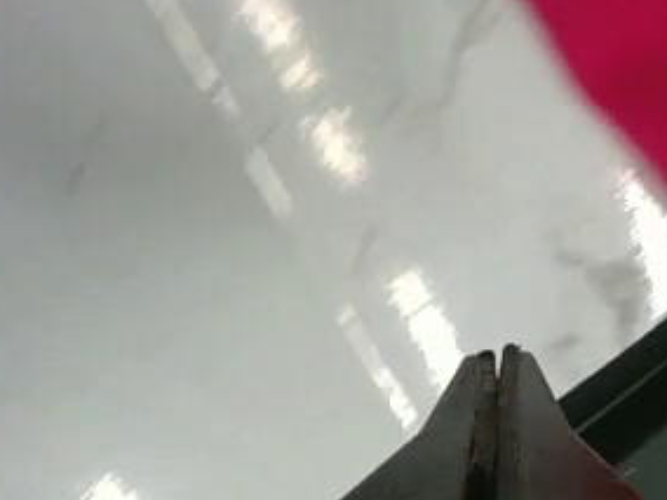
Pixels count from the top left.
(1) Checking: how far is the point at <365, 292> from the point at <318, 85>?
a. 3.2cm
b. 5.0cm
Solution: b. 5.0cm
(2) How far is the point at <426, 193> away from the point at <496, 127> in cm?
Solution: 2.2cm
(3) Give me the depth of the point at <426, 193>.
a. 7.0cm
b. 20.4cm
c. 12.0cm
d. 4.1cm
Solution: b. 20.4cm
